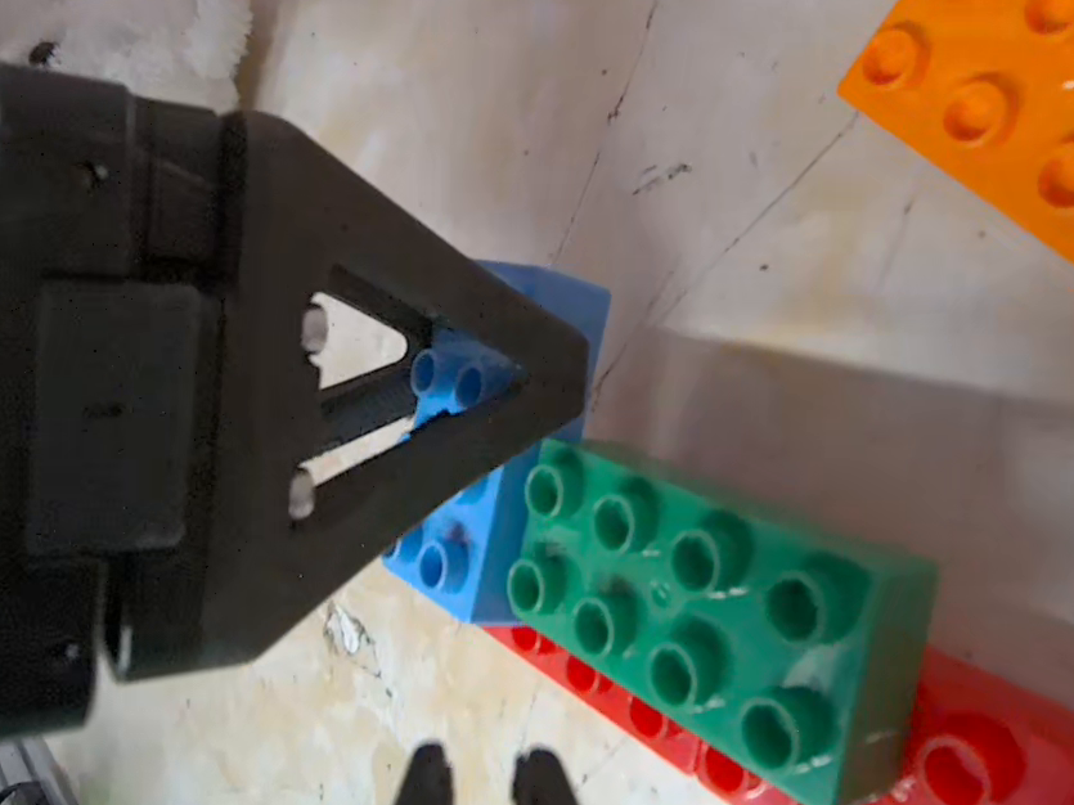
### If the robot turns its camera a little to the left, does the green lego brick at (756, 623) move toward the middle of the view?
no

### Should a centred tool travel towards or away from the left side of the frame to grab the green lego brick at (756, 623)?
away from

